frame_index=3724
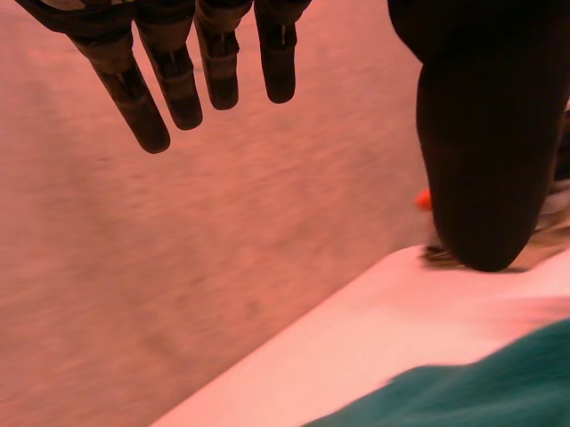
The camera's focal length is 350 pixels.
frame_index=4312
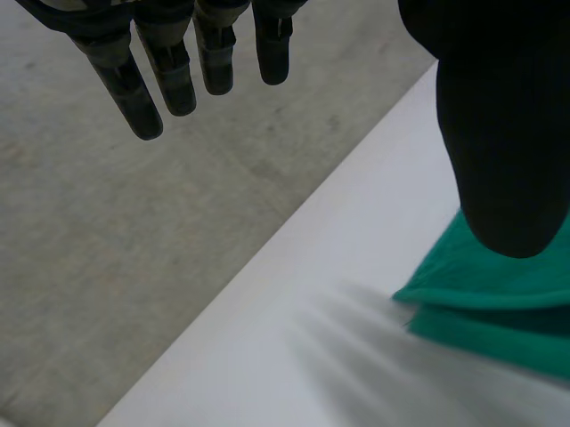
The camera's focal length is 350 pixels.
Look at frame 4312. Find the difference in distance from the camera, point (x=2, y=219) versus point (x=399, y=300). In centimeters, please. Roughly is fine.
Approx. 27 cm

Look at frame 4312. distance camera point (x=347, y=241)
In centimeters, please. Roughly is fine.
Approx. 43 cm

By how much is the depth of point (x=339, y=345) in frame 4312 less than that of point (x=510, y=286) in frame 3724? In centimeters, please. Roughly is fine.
16 cm

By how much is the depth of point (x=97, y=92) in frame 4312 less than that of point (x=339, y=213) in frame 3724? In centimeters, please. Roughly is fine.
27 cm

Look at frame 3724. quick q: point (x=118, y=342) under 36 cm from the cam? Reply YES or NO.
NO

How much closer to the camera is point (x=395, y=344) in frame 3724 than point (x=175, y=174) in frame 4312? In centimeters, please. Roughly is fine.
20 cm

